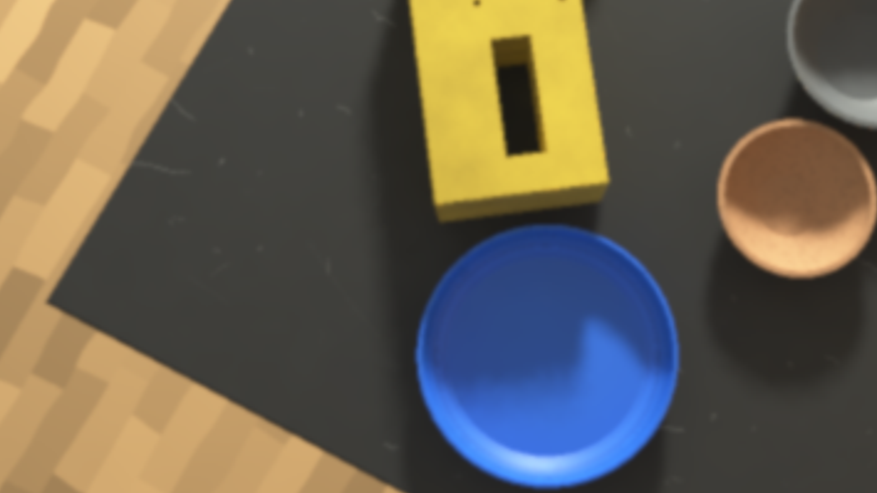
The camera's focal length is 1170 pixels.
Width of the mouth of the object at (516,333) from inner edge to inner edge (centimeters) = 13.0 cm
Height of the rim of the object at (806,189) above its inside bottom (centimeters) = 2.2 cm
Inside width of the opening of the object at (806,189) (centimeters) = 7.8 cm
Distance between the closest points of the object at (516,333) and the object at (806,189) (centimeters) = 4.6 cm
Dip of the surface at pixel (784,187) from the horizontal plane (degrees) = 2°
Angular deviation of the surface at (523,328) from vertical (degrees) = 90°
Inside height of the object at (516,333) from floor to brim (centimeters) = 1.8 cm
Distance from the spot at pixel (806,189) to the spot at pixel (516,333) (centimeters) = 17.7 cm
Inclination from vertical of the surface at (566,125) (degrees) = 90°
